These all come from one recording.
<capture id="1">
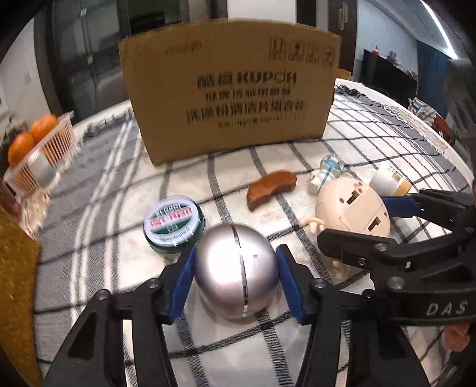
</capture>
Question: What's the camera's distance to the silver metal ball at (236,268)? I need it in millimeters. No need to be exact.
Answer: 93 mm from the camera.

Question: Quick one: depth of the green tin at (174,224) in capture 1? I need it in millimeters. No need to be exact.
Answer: The green tin at (174,224) in capture 1 sits about 127 mm away.

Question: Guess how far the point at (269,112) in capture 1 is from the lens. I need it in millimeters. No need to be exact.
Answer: It's 180 mm away.

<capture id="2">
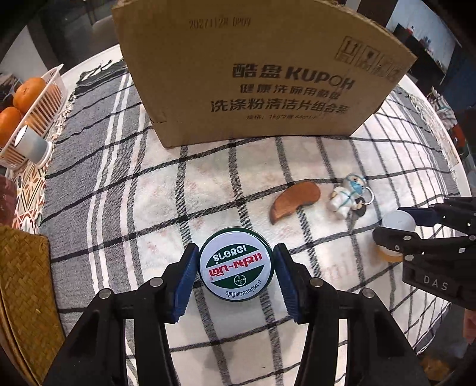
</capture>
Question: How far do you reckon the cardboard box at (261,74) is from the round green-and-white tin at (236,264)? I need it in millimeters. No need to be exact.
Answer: 126 mm

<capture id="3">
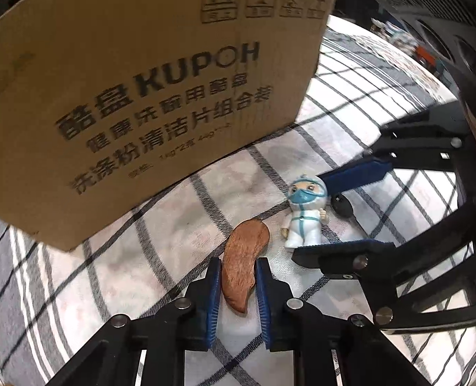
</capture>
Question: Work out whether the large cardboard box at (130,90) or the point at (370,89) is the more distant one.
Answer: I'd go with the point at (370,89).

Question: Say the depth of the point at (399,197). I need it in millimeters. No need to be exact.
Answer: 156 mm from the camera.

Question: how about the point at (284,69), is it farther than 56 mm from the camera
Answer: yes

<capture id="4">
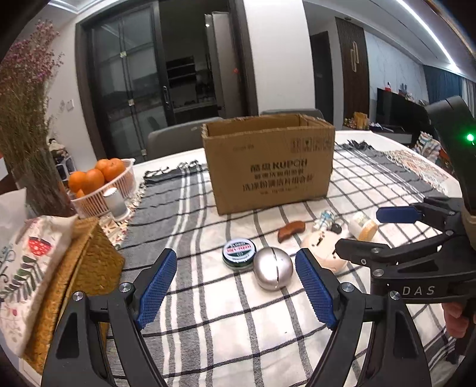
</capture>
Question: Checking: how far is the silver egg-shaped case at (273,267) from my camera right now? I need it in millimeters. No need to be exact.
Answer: The silver egg-shaped case at (273,267) sits about 208 mm away.

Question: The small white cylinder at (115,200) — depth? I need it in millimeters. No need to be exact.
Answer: Roughly 353 mm from the viewpoint.

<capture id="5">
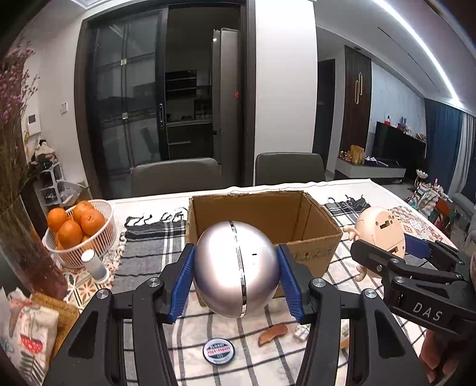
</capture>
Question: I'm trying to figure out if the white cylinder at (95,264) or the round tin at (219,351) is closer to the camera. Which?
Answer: The round tin sits closer.

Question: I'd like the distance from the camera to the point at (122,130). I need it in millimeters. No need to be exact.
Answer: It's 1273 mm away.

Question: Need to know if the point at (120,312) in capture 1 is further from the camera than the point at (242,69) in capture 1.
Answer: no

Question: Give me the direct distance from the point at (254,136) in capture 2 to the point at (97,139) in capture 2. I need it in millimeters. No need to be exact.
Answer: Estimated: 200 mm.

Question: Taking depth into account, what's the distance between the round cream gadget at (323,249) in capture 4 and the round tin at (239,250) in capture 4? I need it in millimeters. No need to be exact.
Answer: About 115 mm.

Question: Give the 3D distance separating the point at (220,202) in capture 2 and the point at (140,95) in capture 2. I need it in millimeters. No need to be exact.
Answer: approx 111 mm

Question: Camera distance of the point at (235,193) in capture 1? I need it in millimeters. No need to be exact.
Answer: I'd estimate 168 mm.

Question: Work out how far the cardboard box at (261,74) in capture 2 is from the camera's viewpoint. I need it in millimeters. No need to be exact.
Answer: It's about 102 mm away.

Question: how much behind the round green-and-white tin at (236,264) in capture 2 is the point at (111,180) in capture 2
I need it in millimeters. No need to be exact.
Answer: About 57 mm further away.

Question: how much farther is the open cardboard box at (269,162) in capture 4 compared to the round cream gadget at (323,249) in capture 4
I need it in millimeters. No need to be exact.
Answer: 82 mm more distance.

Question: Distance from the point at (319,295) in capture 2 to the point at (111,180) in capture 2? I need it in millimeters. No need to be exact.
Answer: They're about 204 mm apart.

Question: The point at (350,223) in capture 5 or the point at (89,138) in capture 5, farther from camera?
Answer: The point at (89,138) in capture 5 is further.

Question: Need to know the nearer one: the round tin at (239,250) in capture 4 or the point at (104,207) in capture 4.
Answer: I'd say the round tin at (239,250) in capture 4.

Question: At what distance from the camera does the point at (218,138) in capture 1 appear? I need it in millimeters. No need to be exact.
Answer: Depth: 194 mm.

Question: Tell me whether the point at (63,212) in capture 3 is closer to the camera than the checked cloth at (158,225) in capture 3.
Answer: yes

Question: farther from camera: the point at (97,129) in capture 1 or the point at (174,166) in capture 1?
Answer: I think the point at (97,129) in capture 1.

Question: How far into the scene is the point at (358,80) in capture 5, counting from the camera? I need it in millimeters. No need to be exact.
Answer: It's 1875 mm away.

